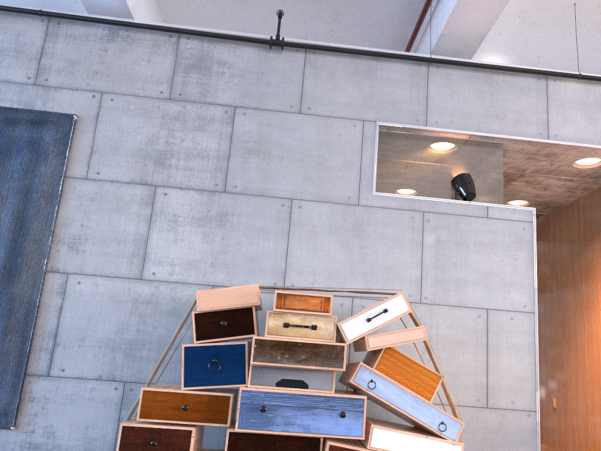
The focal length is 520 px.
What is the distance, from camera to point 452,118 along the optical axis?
4144mm

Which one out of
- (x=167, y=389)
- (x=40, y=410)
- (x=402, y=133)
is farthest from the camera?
(x=402, y=133)

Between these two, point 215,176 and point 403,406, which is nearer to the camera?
point 403,406

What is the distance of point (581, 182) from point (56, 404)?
15.8 feet

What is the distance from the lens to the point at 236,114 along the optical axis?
13.1 ft

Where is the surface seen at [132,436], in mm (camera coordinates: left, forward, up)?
(1022, 2802, -1073)

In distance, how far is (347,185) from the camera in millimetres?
3944

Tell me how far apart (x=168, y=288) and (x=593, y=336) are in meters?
3.94

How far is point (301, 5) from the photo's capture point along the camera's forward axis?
4694mm

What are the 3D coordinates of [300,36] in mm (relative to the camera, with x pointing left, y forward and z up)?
(224, 5150, 1982)

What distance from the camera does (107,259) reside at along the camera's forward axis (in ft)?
12.0

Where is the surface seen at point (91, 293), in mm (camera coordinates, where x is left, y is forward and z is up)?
(1602, 3608, -392)

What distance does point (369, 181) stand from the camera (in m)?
3.97

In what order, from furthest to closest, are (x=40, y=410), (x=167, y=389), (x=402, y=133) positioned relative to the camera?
(x=402, y=133), (x=40, y=410), (x=167, y=389)

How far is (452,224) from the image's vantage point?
3.95 m

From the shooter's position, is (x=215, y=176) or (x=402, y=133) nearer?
(x=215, y=176)

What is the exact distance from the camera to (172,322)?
11.8ft

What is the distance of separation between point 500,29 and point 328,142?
7.04 ft

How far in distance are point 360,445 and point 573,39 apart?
4183 millimetres

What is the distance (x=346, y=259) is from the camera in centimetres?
381

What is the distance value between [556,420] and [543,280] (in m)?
1.53

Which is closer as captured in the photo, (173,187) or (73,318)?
(73,318)

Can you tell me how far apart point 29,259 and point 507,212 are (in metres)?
3.48
